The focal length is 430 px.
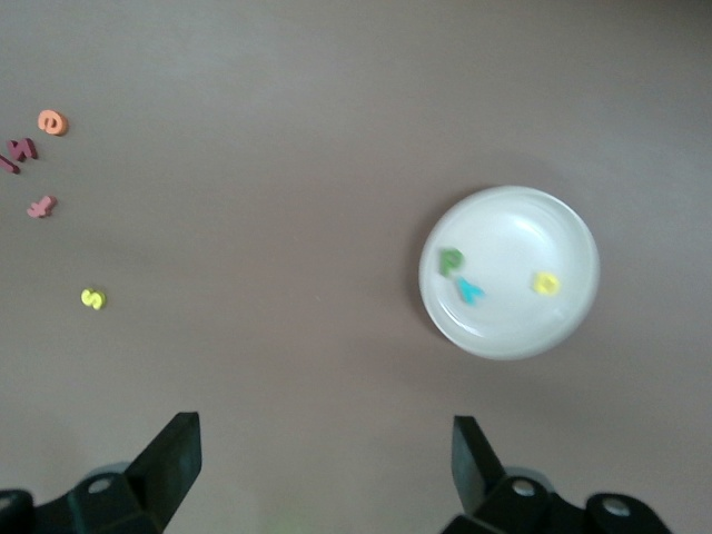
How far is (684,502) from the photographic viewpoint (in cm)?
57.9

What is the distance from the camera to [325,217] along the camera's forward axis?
498 millimetres

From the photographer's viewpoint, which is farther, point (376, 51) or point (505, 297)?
point (505, 297)

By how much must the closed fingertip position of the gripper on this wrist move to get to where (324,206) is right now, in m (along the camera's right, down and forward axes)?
(-0.029, -0.131, 0.331)

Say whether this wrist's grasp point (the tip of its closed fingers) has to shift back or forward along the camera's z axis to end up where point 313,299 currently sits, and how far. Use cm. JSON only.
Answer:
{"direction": "forward", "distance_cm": 36.0}

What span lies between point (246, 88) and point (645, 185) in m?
0.458

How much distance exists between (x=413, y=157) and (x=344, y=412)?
33.1 centimetres

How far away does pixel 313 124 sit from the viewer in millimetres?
473

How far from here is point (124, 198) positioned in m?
0.497

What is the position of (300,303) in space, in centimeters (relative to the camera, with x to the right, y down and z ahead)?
(-7.0, 4.2, 52.5)

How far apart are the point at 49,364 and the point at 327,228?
40.4 centimetres

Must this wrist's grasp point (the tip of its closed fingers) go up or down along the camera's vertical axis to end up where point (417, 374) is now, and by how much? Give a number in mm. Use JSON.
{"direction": "down", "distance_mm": 74}

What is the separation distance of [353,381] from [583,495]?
35.4 centimetres

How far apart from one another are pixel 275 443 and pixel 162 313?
225 mm

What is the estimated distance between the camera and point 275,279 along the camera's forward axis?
0.518 metres

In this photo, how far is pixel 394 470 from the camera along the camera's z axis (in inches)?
22.79

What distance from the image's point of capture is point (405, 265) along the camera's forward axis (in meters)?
0.511

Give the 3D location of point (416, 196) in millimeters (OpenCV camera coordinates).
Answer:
(66, -82, 491)

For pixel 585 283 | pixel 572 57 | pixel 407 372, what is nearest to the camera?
pixel 572 57

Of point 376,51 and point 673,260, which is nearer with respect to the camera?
point 376,51

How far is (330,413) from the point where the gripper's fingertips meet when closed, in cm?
41.8

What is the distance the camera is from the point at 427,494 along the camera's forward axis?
0.587 m

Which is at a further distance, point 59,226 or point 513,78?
point 59,226

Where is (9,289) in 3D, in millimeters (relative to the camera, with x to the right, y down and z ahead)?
(-432, 26, 527)

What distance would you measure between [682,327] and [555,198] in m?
0.241

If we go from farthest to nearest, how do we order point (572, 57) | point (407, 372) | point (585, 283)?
point (407, 372)
point (585, 283)
point (572, 57)

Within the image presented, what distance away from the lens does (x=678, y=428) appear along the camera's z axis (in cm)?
55.3
